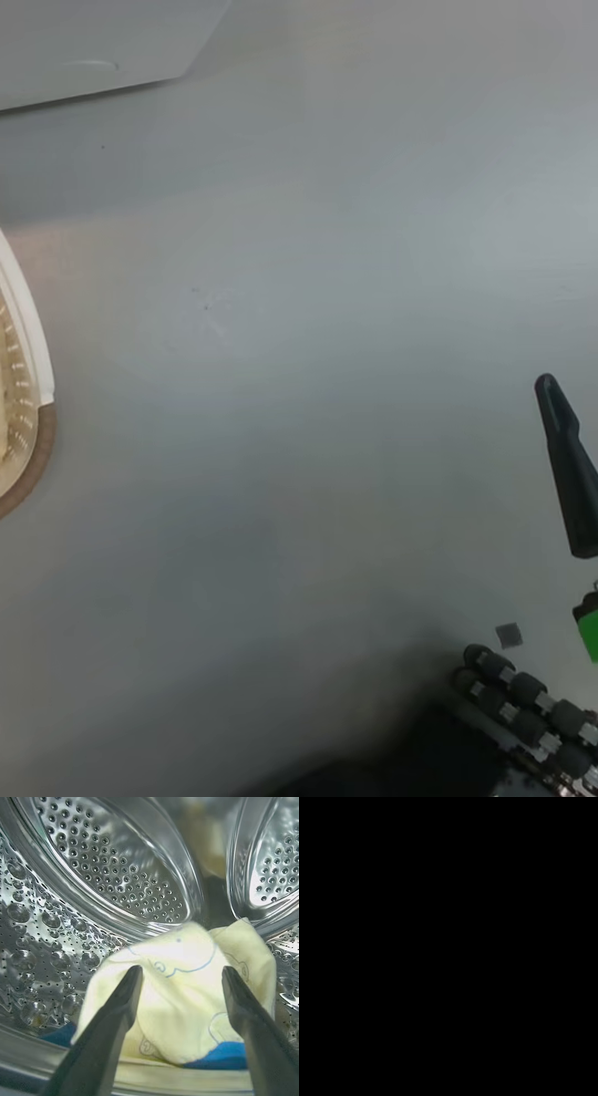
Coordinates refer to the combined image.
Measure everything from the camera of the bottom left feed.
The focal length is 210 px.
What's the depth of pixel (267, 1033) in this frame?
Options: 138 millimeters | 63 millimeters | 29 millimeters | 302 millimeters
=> 63 millimeters
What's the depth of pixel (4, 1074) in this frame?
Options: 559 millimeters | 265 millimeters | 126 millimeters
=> 126 millimeters
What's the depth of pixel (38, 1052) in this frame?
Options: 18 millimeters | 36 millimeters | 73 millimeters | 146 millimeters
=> 146 millimeters
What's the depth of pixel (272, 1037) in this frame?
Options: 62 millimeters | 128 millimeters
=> 62 millimeters
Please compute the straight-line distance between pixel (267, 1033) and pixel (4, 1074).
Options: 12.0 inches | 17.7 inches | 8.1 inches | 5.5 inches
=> 5.5 inches
